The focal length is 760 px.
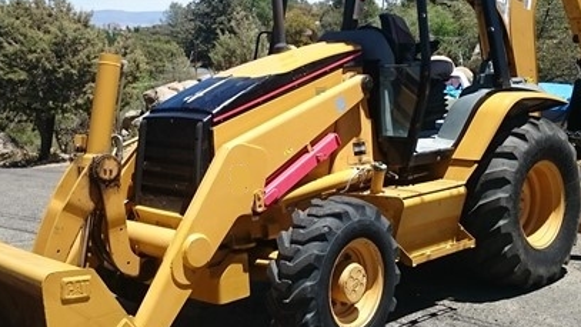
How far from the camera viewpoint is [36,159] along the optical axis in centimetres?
2460

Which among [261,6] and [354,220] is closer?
[354,220]

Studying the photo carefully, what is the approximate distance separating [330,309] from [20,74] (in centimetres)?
2187

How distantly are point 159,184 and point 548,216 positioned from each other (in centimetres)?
319

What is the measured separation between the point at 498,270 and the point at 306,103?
1.95 meters

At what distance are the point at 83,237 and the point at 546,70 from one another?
16.7 metres

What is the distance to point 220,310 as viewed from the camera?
5.45m

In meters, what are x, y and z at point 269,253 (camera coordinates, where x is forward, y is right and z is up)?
(4.64, -0.13, -0.55)

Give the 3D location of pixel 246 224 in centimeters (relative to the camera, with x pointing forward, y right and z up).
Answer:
(455, -26, -37)

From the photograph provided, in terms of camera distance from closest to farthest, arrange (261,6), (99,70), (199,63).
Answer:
1. (99,70)
2. (199,63)
3. (261,6)

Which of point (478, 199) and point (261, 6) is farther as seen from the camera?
point (261, 6)

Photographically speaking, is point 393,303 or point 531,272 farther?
point 531,272

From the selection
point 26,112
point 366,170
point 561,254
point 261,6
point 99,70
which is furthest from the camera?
point 261,6

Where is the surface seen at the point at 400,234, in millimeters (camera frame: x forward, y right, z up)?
(4882, 709, -459)

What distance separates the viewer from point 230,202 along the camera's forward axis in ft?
13.6

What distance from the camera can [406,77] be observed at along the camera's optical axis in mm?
5132

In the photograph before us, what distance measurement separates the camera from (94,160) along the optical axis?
4.04 meters

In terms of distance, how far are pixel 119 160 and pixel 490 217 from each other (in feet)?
8.64

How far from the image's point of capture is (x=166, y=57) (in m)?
40.4

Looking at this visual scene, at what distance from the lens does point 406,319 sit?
5157 millimetres

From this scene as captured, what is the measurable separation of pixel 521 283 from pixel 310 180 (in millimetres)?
1899

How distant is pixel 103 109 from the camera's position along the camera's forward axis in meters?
4.10

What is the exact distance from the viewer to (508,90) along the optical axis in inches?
231
